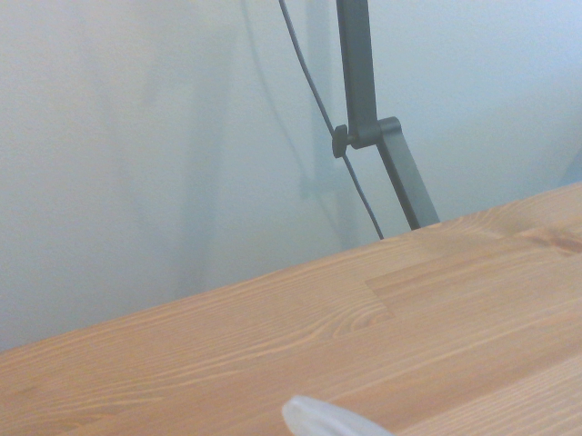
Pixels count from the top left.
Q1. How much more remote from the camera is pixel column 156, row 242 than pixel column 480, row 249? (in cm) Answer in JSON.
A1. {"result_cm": 28.9}

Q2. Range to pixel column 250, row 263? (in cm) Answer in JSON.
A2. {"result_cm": 84.2}

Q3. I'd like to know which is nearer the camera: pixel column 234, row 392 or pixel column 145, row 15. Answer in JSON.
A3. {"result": "pixel column 234, row 392"}

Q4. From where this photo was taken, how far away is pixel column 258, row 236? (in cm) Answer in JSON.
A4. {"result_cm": 82.0}

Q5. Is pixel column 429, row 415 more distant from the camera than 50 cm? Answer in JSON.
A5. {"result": false}

